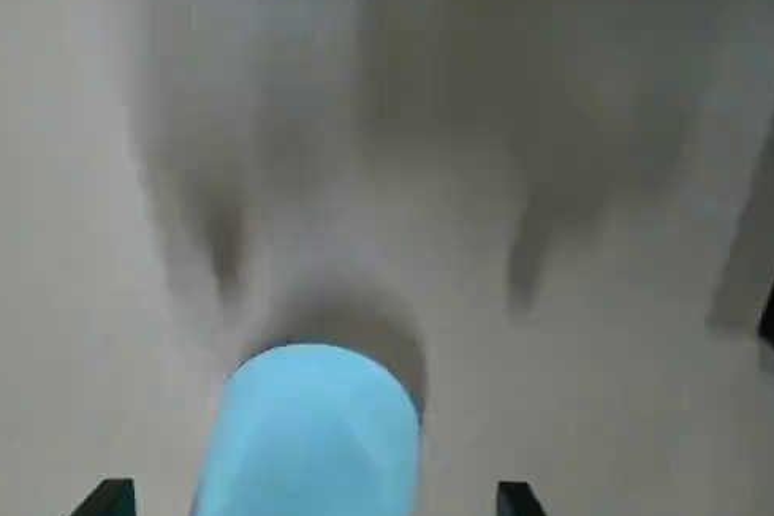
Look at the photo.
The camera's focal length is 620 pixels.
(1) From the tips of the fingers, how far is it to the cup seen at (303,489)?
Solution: about 0.005 meters
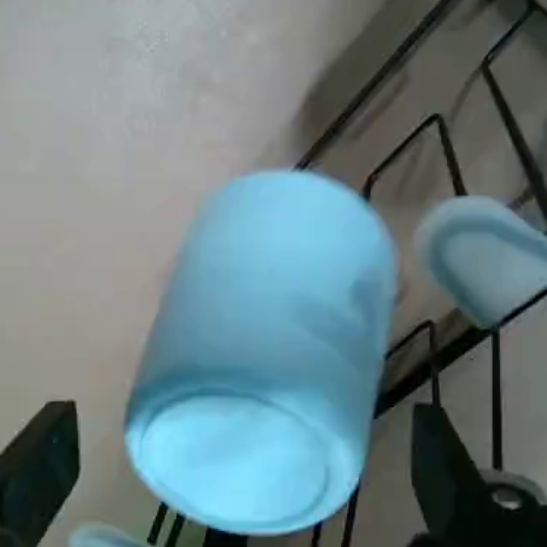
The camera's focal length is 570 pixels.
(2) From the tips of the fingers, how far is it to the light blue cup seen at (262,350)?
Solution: about 0.039 meters
